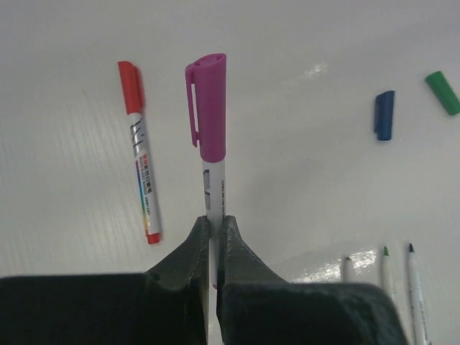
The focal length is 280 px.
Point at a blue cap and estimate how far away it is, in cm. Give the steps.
Location: (384, 115)
Opposite edges: (381, 140), (385, 92)
Size in the image = sqrt((385 - 381)^2 + (140 - 92)^2) = 48 px
Real size: about 4.1 cm
Depth = focal length * real size / size in the image = 280 * 4.1 / 48 = 23.9 cm
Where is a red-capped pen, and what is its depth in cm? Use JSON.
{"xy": [140, 180], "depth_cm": 21.1}
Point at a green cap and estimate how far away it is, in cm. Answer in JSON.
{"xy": [441, 91], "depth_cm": 24.0}
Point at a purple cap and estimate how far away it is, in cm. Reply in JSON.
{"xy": [210, 108], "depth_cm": 10.2}
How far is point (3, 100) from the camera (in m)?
0.214
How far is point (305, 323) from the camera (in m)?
0.032
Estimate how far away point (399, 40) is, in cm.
25.0
